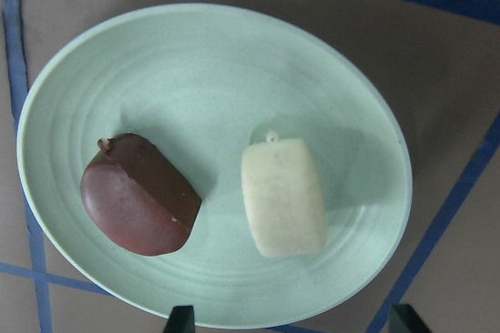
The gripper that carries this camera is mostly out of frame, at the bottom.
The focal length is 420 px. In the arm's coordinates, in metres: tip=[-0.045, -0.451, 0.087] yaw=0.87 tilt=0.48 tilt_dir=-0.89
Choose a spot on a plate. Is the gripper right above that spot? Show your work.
Plate: pixel (195, 77)
Going straight down, the gripper lands at: (293, 235)
Gap right in the picture ~ -0.050 m
Gap up in the picture ~ 0.064 m
Picture right, in the arm's axes = (cos(yaw), sin(yaw)) = (cos(0.87), sin(0.87)) = (0.645, 0.764)
Picture up, in the arm's axes = (-sin(yaw), cos(yaw)) = (-0.764, 0.645)
Move = gap right * picture right + gap up * picture up = -0.050 * (0.645, 0.764) + 0.064 * (-0.764, 0.645) = (-0.081, 0.003) m
Goal = tip + move = (-0.045, -0.451) + (-0.081, 0.003) = (-0.126, -0.448) m
Length of the move = sqrt((-0.081)**2 + 0.003**2) = 0.081 m
Lined up (within 0.02 m)? 0.081 >= 0.02, so no
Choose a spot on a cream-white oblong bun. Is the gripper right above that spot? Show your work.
Cream-white oblong bun: pixel (282, 191)
Going straight down, the gripper lands at: (293, 235)
Gap right in the picture ~ -0.005 m
Gap up in the picture ~ 0.022 m
Picture right, in the arm's axes = (cos(yaw), sin(yaw)) = (cos(0.87), sin(0.87)) = (0.645, 0.764)
Picture up, in the arm's axes = (-sin(yaw), cos(yaw)) = (-0.764, 0.645)
Move = gap right * picture right + gap up * picture up = -0.005 * (0.645, 0.764) + 0.022 * (-0.764, 0.645) = (-0.020, 0.010) m
Goal = tip + move = (-0.045, -0.451) + (-0.020, 0.010) = (-0.065, -0.441) m
Length of the move = sqrt((-0.020)**2 + 0.010**2) = 0.022 m
Lined up (within 0.02 m)? 0.022 >= 0.02, so no
